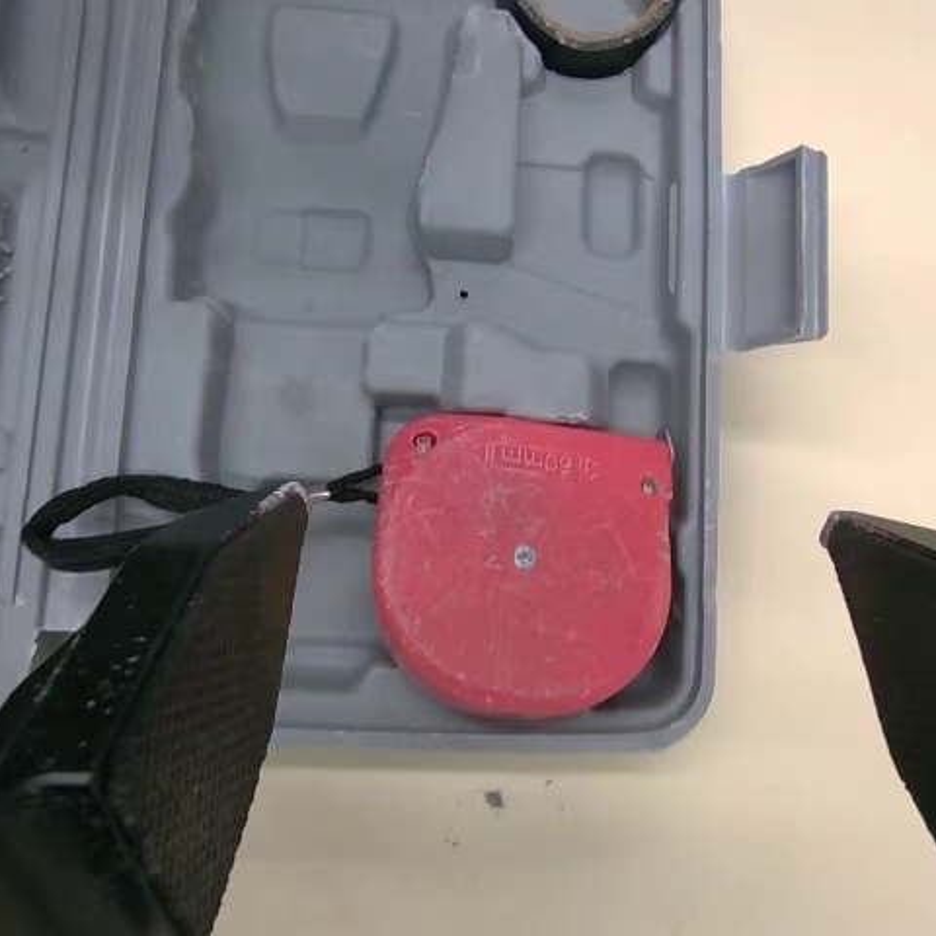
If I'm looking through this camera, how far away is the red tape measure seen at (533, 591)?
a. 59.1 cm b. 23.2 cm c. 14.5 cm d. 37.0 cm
c
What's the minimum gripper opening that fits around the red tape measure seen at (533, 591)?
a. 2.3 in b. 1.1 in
a
